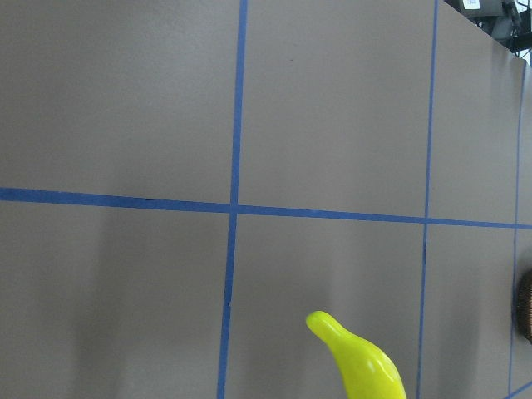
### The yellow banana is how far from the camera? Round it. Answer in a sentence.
The camera is 0.26 m from the yellow banana.

